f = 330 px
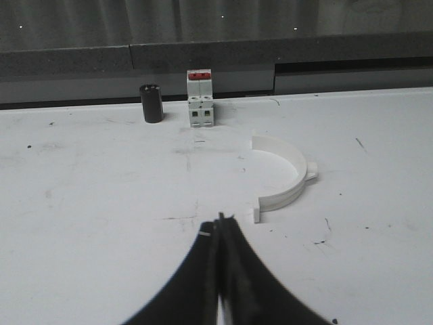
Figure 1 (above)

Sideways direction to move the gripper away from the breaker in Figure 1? Right
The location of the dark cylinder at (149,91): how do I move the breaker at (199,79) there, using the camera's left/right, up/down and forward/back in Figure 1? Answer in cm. Left by 7.1 centimeters; down by 1.5 centimeters; forward by 1.2 centimeters
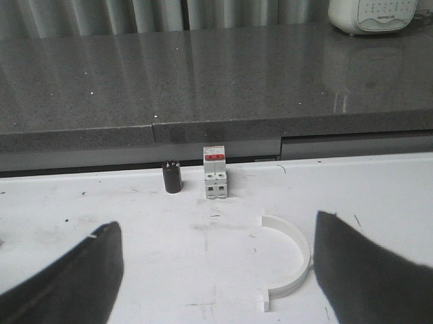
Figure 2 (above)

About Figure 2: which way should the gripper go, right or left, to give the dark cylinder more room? Right
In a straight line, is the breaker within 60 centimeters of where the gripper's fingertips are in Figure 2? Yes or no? Yes
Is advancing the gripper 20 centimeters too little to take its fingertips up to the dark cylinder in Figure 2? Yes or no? Yes
